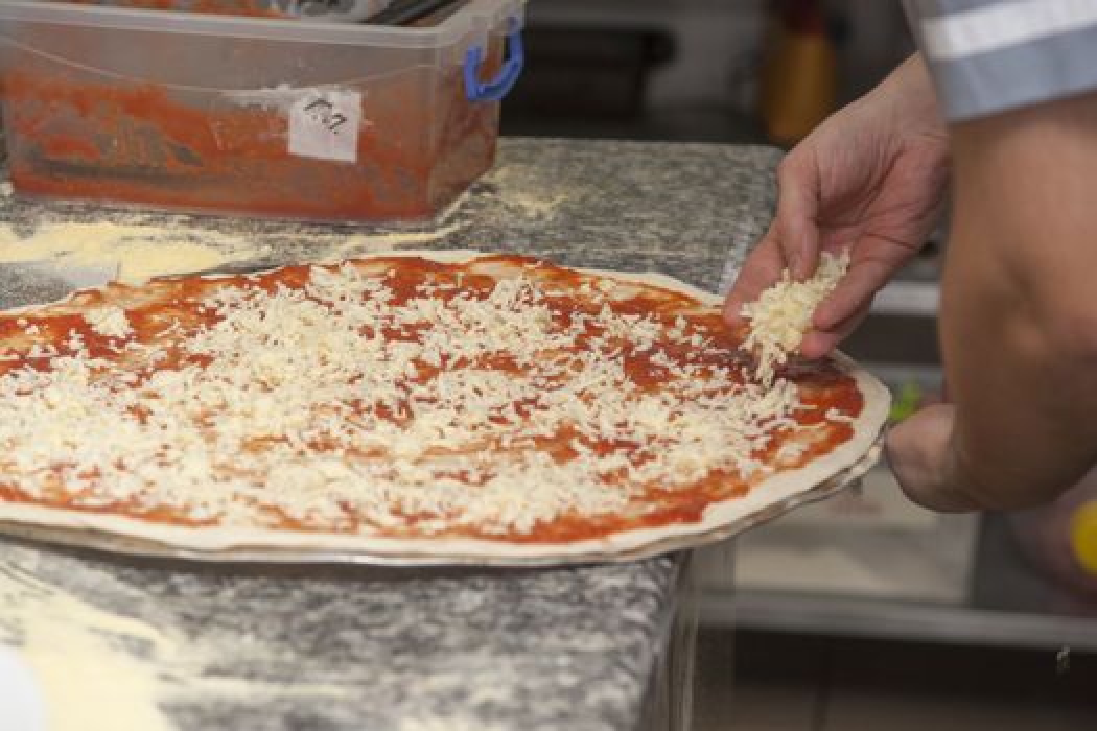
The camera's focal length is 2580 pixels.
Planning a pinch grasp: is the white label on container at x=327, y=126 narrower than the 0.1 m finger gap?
yes
